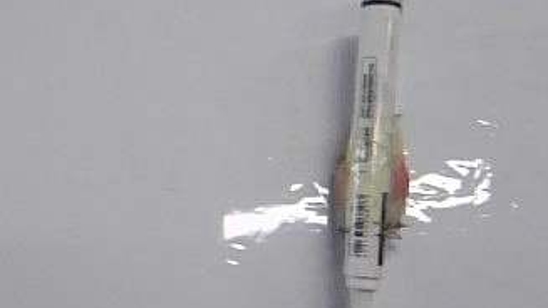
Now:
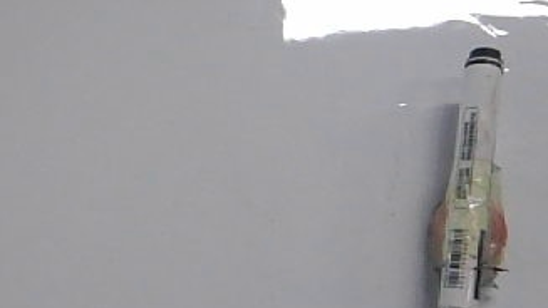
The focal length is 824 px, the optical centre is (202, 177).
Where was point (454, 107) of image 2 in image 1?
[353, 45]
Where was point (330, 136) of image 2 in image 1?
[225, 90]
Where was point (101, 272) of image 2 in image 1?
out of view
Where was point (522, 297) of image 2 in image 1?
[426, 242]
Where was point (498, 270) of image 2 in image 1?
[401, 226]
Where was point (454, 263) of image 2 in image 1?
[358, 231]
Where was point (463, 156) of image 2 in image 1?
[363, 113]
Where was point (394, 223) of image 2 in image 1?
[297, 180]
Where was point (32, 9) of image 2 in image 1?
out of view
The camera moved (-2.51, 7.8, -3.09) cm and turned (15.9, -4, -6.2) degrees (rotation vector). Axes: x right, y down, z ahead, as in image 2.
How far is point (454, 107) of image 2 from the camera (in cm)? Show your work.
Same point in image 1: (353, 45)
Lens distortion: small
Without the rotation = (353, 45) rotated by (-15.9, 4, 6.2) degrees = (414, 295)
Disparity in y = 295 - 107 = 188 px
Pixels from centre = 295 - 177 = 118 px
Depth = (focal length * move down - pixels from centre * move ahead) / disparity = (824 * 7.8 - 118 * (-3.09)) / 188 = (6427.2 - (-364.62)) / 188 = 6791.82 / 188 = 36.1 cm
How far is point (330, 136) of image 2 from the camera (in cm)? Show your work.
Same point in image 1: (225, 90)
Lens distortion: small
Without the rotation = (225, 90) rotated by (-15.9, 4, 6.2) degrees = (280, 326)
Disparity in y = 326 - 136 = 190 px
Pixels from centre = 326 - 177 = 149 px
Depth = (focal length * move down - pixels from centre * move ahead) / disparity = (824 * 7.8 - 149 * (-3.09)) / 190 = (6427.2 - (-460.41)) / 190 = 6887.61 / 190 = 36.3 cm
